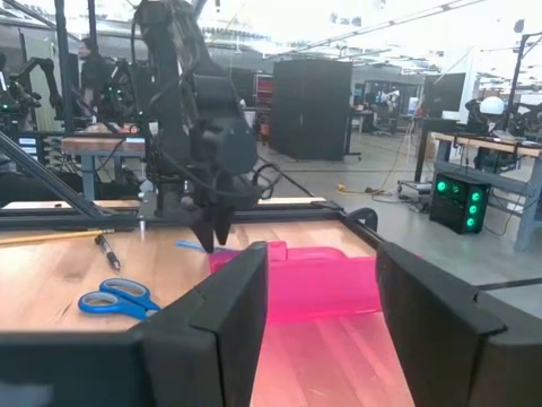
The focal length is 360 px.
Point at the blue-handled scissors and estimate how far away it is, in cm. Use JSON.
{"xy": [122, 297], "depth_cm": 44.1}
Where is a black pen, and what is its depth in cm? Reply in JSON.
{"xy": [99, 239], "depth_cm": 61.9}
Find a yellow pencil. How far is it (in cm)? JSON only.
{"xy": [42, 237], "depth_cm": 61.1}
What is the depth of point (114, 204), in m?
0.79
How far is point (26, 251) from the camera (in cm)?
56.4
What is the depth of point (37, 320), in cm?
40.1
